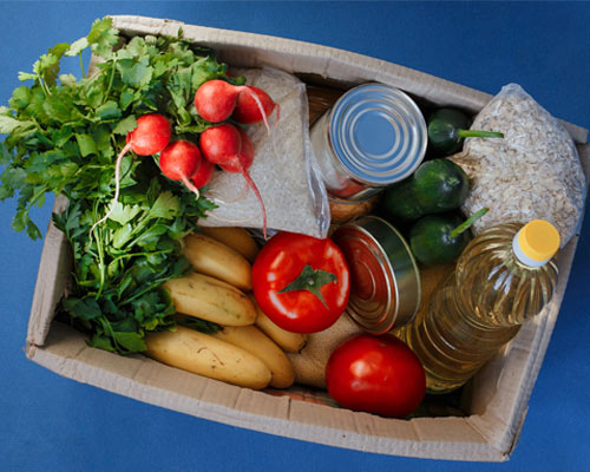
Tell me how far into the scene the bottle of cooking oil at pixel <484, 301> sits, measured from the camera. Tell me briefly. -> 541 millimeters.
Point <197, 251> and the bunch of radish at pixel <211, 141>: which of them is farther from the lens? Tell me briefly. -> Probably point <197, 251>.
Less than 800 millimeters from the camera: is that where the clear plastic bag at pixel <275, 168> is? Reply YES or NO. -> YES
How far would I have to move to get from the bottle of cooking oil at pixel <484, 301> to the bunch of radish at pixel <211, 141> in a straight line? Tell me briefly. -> It's about 251 millimeters.
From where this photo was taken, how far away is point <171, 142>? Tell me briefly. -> Depth: 499 millimeters.
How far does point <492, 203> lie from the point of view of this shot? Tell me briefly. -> Around 562 millimeters.
